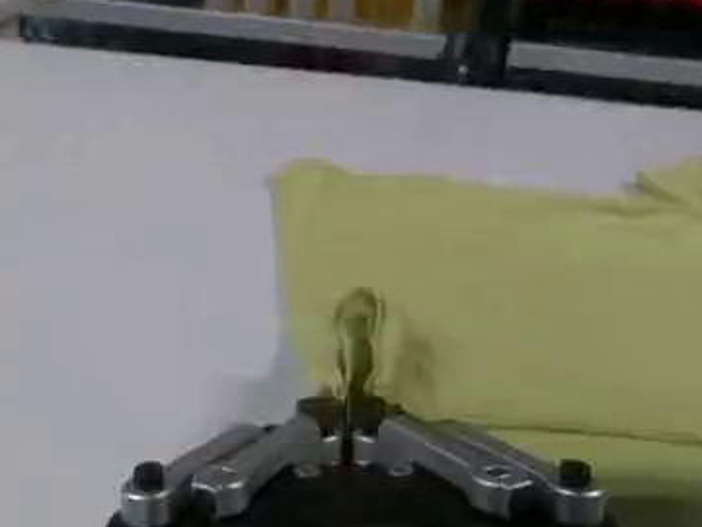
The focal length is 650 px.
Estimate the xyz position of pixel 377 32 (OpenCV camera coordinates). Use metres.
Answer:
(0.044, -0.401, 1.114)

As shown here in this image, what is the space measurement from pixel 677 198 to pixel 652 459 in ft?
1.017

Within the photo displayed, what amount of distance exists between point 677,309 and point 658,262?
0.045 metres

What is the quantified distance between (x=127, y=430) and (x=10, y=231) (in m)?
0.166

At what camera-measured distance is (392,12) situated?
1.131 m

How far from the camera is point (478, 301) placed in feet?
1.122

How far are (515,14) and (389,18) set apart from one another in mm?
220

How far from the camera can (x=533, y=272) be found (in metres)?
0.374

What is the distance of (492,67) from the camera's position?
1084 millimetres

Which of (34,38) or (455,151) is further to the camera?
(34,38)

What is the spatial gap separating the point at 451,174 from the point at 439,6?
0.746m

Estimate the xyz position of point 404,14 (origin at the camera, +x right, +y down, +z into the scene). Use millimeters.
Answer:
(93, -438, 1132)

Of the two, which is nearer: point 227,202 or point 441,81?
point 227,202

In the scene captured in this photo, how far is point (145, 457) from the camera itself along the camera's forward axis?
23.4 cm

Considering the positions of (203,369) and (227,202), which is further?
(227,202)

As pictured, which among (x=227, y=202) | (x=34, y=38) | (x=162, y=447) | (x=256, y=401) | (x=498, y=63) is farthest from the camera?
(x=34, y=38)

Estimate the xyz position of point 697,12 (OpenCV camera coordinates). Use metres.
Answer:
(0.607, -0.441, 1.164)

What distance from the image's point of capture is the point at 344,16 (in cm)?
111.9

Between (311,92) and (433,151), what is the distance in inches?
5.85

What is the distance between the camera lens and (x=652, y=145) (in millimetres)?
601

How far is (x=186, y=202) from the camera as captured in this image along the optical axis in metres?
0.399

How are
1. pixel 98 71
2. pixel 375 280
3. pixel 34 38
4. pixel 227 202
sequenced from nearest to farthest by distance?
pixel 375 280
pixel 227 202
pixel 98 71
pixel 34 38

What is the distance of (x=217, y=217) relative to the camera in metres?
0.388
